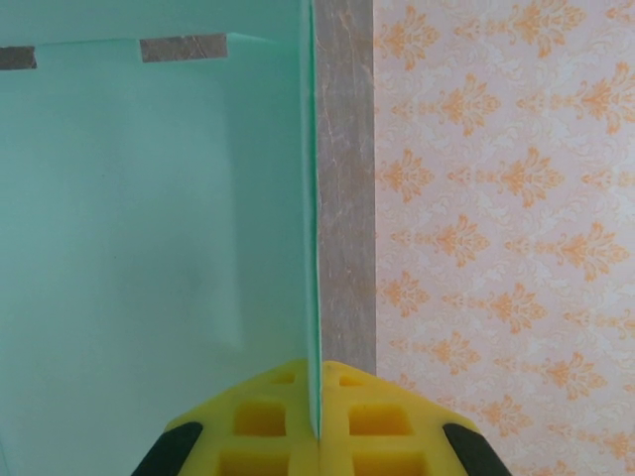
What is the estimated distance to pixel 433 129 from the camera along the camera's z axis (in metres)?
0.412

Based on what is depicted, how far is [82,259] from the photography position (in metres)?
0.158

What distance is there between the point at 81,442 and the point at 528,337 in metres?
0.425

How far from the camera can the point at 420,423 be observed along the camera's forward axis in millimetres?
64

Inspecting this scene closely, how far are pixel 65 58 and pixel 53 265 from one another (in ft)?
0.267

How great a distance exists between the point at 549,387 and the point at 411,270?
0.200 m

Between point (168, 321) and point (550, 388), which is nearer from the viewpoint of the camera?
point (168, 321)

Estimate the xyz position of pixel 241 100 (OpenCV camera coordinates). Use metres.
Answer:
(-0.038, -0.064, 0.184)

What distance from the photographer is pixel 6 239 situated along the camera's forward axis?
145 mm

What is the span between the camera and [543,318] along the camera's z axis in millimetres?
416

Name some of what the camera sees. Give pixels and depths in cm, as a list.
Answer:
- upright panel (150, 198): 16.9 cm

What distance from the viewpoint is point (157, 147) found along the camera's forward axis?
0.169 meters

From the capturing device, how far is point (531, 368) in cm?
43.5

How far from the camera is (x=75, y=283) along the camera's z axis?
157 millimetres

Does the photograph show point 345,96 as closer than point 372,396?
No

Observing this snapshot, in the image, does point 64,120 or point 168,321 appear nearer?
point 64,120

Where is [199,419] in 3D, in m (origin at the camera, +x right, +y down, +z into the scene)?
(-0.021, 0.032, 0.066)

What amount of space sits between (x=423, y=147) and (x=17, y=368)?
38.4cm
